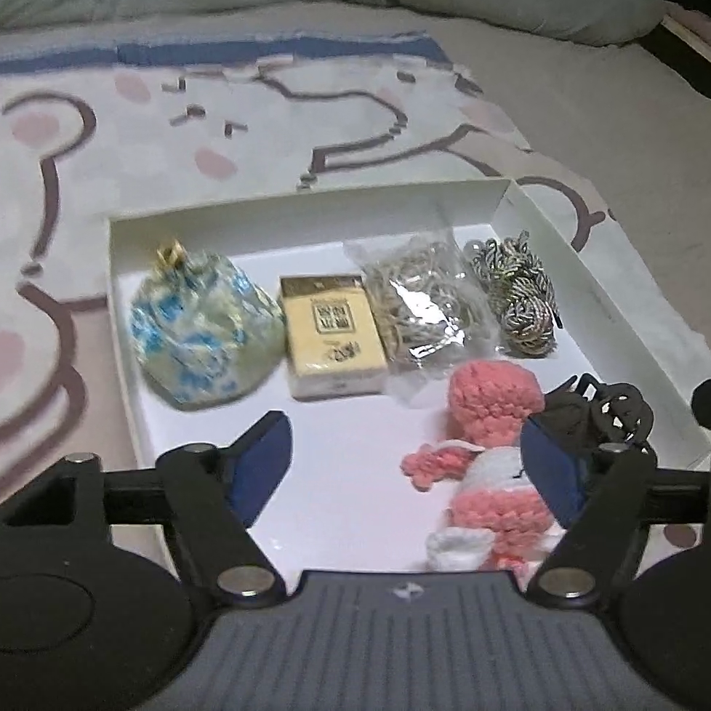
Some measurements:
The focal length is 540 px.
<question>Next: the cartoon-print blanket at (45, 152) or the pink crochet doll, which is closer to the camera?</question>
<answer>pink crochet doll</answer>
<question>Please compare the floral pouch and the white tray and say which is nearer to the camera.</question>
<answer>floral pouch</answer>
<question>Would you say the yellow box is wider than 120 mm? Answer yes or no.</question>
<answer>no</answer>
